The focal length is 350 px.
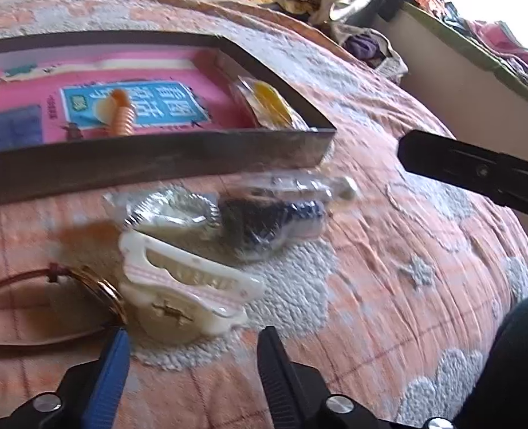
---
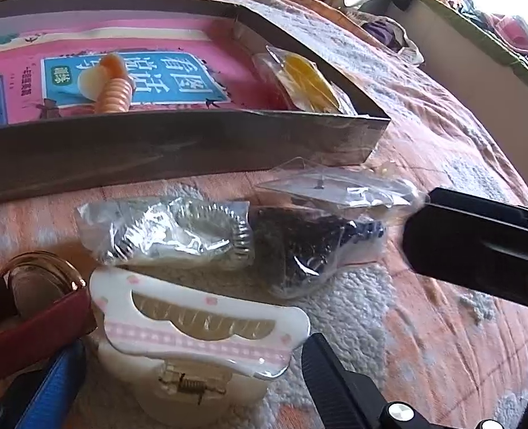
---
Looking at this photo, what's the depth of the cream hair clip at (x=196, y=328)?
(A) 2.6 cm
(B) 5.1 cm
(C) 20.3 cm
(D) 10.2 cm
D
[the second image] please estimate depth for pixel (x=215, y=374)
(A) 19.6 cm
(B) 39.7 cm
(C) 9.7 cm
C
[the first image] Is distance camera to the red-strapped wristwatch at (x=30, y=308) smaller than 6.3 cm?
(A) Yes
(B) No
B
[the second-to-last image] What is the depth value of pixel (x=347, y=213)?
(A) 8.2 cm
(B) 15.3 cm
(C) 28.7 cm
C
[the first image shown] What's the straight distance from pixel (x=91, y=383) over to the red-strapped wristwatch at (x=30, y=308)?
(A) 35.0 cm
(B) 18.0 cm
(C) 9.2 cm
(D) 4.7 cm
C
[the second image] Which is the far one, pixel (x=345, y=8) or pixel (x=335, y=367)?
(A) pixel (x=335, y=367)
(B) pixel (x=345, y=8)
B
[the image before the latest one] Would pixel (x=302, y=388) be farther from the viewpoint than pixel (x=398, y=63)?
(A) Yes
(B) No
B
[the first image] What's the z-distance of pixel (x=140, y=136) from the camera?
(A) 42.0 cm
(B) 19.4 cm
B
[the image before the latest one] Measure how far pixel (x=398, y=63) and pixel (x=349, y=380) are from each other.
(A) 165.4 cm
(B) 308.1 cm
A
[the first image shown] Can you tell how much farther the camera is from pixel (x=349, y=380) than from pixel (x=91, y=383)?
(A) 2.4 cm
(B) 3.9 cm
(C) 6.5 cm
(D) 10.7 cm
D
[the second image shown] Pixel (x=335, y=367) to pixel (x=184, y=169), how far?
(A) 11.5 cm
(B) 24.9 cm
A
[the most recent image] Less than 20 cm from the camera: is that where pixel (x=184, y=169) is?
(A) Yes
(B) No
A
